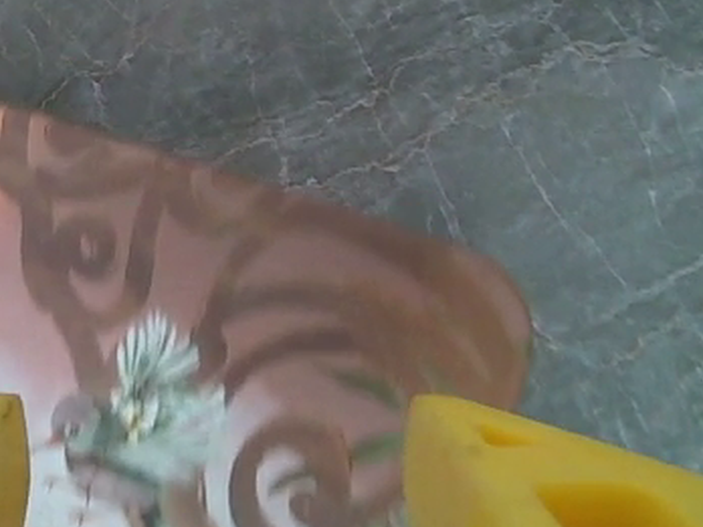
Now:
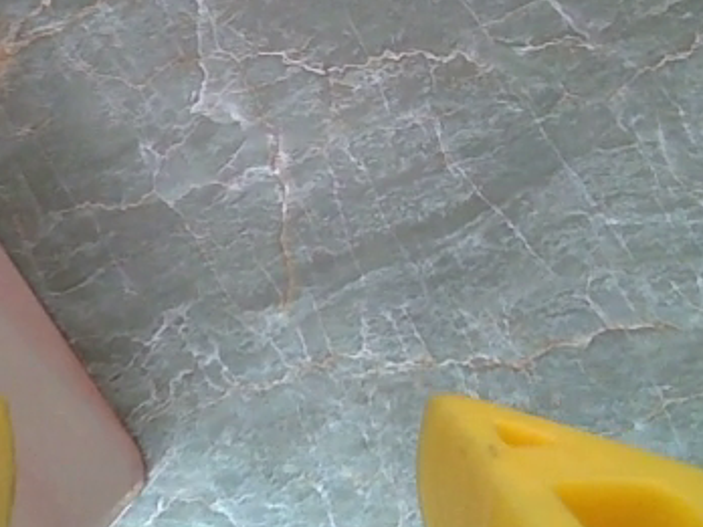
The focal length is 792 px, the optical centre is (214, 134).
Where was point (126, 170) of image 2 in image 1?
hidden
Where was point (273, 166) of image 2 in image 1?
hidden
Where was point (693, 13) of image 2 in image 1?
[634, 320]
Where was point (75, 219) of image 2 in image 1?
hidden
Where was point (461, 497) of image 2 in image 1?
on the gripper
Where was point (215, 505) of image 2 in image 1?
out of view
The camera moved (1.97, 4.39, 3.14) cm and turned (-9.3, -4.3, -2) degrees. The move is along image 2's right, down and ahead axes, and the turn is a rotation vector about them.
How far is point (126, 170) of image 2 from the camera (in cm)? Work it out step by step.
In image 1: hidden, so can't triangulate
Depth ~ 20.3 cm
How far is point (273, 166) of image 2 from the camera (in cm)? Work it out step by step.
In image 1: hidden, so can't triangulate
Depth ~ 19.0 cm
